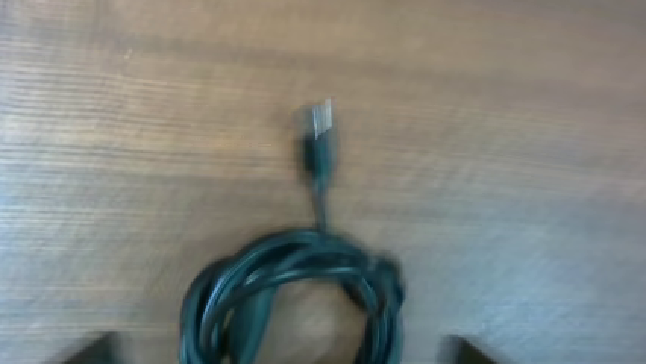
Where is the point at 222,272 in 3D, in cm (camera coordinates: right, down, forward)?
(-4.1, 3.6, 19.5)

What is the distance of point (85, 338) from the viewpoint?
18.2 cm

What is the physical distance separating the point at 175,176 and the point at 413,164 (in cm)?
10.9

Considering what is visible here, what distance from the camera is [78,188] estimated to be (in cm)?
19.0

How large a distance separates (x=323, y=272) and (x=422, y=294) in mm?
50

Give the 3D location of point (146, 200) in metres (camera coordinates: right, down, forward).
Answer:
(-0.072, 0.008, 0.197)

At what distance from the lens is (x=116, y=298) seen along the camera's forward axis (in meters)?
0.19

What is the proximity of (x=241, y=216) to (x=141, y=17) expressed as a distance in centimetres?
9.7

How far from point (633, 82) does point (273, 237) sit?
0.22 metres

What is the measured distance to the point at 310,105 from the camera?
22.5 centimetres

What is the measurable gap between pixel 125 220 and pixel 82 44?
7.6 centimetres

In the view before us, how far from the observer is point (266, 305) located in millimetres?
201

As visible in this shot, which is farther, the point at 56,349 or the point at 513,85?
the point at 513,85

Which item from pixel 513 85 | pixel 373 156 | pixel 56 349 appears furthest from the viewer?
pixel 513 85

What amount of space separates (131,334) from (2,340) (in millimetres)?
46

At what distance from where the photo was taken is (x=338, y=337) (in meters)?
0.21

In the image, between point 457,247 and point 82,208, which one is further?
point 457,247

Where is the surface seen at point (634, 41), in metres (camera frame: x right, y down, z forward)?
(0.177, -0.080, 0.291)

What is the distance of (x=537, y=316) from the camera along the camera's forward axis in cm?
24.2

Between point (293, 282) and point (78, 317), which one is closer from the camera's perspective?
point (78, 317)

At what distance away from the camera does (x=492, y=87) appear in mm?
256

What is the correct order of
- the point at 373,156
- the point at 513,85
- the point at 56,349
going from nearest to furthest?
the point at 56,349
the point at 373,156
the point at 513,85

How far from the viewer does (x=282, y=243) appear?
204 mm
